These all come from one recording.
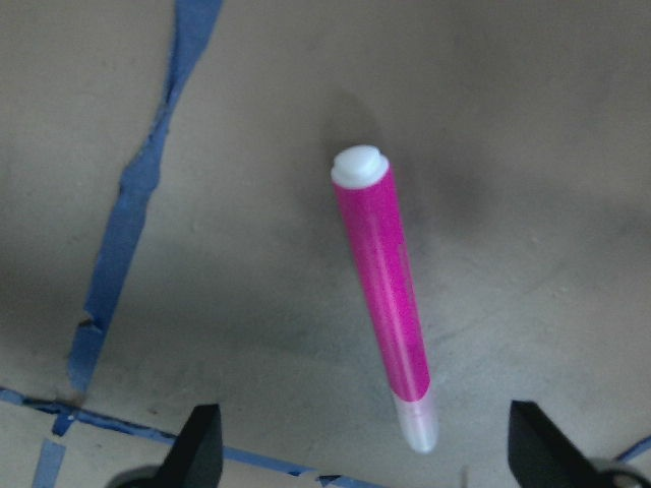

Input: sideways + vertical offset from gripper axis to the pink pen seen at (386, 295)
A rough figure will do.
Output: 0.01 meters to the right / 0.04 meters up
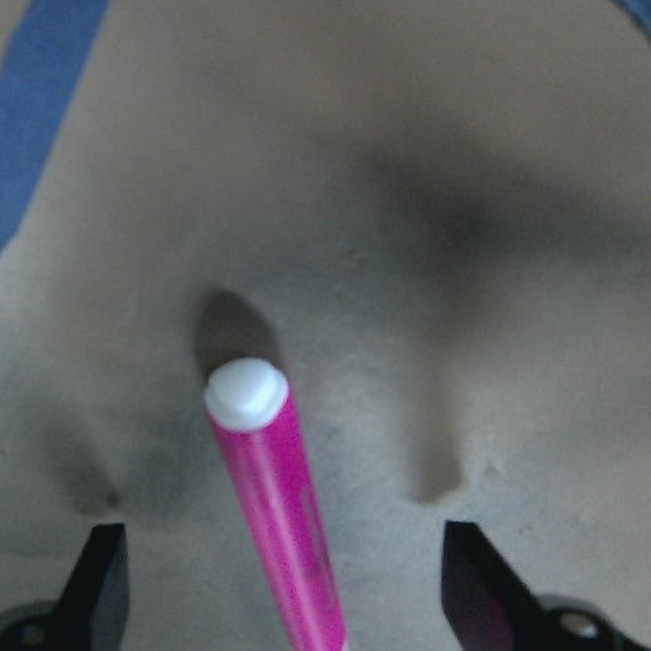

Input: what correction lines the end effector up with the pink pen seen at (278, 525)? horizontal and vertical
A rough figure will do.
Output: 0.00 meters to the left / 0.02 meters up
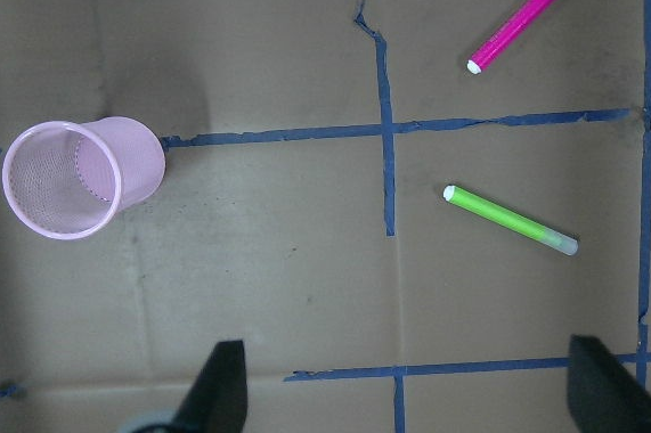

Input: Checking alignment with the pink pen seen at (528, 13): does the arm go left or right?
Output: right
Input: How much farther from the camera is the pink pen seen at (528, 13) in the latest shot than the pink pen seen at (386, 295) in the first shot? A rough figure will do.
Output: 0.31 meters
